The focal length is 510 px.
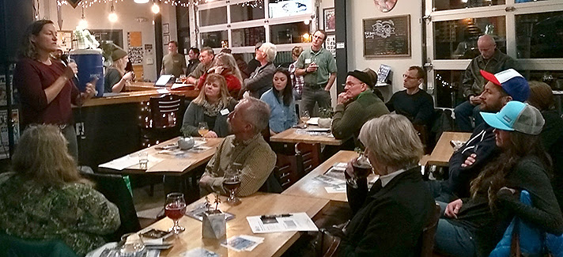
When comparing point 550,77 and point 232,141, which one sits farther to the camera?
point 550,77

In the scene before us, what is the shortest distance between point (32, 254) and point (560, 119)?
3371 mm

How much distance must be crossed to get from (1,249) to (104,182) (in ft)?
1.86

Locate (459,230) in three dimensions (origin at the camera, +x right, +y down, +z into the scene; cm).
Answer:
(96, 55, 276)

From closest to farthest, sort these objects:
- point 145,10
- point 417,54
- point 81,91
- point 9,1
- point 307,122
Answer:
point 9,1 < point 81,91 < point 307,122 < point 417,54 < point 145,10

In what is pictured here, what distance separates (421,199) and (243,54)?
8526mm

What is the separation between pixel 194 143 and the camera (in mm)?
4359

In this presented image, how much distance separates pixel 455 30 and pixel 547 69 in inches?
51.1

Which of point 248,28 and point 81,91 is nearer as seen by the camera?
point 81,91

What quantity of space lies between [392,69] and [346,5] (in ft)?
4.05

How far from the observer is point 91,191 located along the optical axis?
2211mm

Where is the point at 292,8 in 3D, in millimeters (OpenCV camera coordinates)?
(189, -2123, 9062)

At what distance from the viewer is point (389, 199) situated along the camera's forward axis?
2.04 m

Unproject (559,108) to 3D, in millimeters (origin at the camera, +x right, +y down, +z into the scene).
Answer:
(3242, -231, 5984)

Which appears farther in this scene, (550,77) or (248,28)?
(248,28)

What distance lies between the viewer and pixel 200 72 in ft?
28.2

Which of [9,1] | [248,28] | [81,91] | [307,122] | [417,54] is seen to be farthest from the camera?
[248,28]

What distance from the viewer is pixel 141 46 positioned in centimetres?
1223

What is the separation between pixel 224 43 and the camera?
10836mm

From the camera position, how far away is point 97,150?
559cm

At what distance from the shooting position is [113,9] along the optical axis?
11.5 metres

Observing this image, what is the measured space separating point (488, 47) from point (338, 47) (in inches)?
96.2

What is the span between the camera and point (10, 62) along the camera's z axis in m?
3.79
